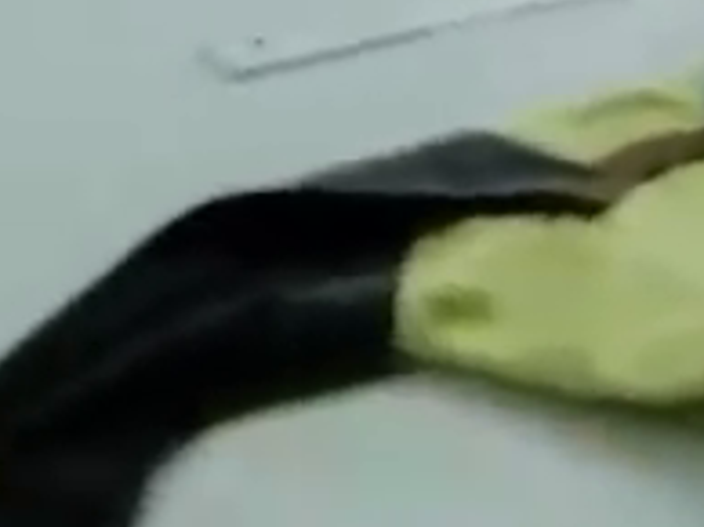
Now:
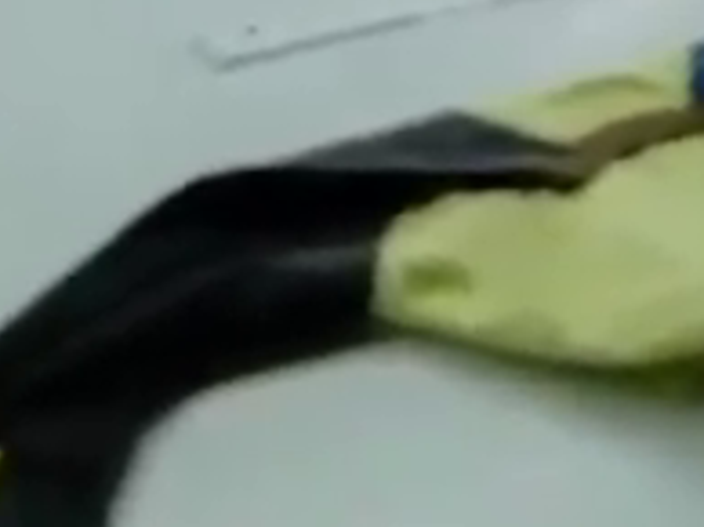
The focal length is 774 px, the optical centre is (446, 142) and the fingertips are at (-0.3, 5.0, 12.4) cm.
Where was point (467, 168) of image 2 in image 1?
[489, 191]
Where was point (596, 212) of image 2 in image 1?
[621, 239]
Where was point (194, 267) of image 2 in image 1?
[206, 295]
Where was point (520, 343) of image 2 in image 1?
[547, 377]
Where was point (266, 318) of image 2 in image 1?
[282, 350]
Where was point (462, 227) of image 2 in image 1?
[485, 254]
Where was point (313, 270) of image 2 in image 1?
[331, 301]
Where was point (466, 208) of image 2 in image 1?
[488, 235]
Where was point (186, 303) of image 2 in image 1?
[198, 334]
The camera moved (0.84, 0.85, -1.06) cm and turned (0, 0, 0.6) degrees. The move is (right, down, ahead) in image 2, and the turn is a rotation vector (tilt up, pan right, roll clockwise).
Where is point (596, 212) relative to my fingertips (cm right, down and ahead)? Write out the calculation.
Match in image 1: (621, 239)
Lens distortion: small
With the camera's turn undone = (621, 239) rotated by (0, 0, -0.6) degrees = (622, 237)
Parallax in x = 622 - 596 = 26 px
Pixels from centre = 622 - 446 = 176 px
Depth = (focal length * move right - pixels from centre * move ahead) / parallax = (774 * 0.84 - 176 * (-1.06)) / 26 = (650.16 - (-186.56)) / 26 = 836.72 / 26 = 32.2 cm
Right of the camera ≈ 6.4 cm
Down from the camera ≈ 3.0 cm
From the fingertips = (right, down, depth) - fingertips = (6.4, 3.0, 32.2) - (-0.3, 5.0, 12.4) = (6.7, -2.0, 19.8) cm
Between the fingers? no
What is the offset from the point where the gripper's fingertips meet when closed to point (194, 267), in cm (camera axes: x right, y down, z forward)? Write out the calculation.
Match in image 1: (206, 295)
Lens distortion: small
With the camera's turn undone = (206, 295) rotated by (0, 0, -0.6) degrees = (208, 298)
Parallax in y = 298 - 267 = 31 px
Pixels from centre = 298 - 142 = 156 px
Depth = (focal length * move down - pixels from centre * move ahead) / parallax = (774 * 0.85 - 156 * (-1.06)) / 31 = (657.9 - (-165.36)) / 31 = 823.26 / 31 = 26.6 cm
Right of the camera ≈ -9.0 cm
Down from the camera ≈ 4.5 cm
From the fingertips = (right, down, depth) - fingertips = (-9.0, 4.5, 26.6) - (-0.3, 5.0, 12.4) = (-8.7, -0.5, 14.2) cm
Between the fingers? no
